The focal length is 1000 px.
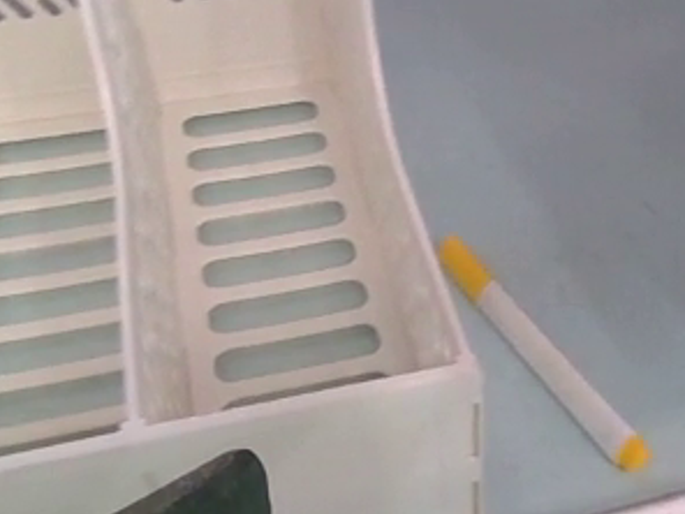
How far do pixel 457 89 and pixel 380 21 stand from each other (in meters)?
0.068

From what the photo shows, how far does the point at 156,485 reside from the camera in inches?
9.82

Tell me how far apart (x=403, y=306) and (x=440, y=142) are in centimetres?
12.3

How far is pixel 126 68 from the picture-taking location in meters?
0.364

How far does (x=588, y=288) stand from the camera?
0.381 m

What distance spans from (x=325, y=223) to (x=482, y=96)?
11.4cm

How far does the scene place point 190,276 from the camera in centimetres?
39.6

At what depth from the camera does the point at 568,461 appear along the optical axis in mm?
323

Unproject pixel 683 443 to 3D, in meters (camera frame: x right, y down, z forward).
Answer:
(0.117, 0.063, 0.323)

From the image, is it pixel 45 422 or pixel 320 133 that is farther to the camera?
pixel 320 133

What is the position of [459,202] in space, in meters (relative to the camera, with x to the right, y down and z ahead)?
(0.050, -0.023, 0.423)

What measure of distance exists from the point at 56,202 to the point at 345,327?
0.136 metres

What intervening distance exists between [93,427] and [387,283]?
11.3cm

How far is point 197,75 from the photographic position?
469 mm

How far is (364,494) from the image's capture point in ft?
0.888

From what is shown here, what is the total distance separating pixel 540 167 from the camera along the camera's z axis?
436 millimetres

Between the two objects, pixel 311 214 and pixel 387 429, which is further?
pixel 311 214

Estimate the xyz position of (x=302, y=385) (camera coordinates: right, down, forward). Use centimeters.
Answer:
(-1.3, 4.5, 35.6)

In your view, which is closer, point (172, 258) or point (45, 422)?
point (45, 422)

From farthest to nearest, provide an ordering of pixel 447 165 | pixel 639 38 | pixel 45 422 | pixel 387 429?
1. pixel 639 38
2. pixel 447 165
3. pixel 45 422
4. pixel 387 429

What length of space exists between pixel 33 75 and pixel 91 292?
0.370ft

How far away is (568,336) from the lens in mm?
363

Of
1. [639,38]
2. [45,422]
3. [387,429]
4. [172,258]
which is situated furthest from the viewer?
[639,38]
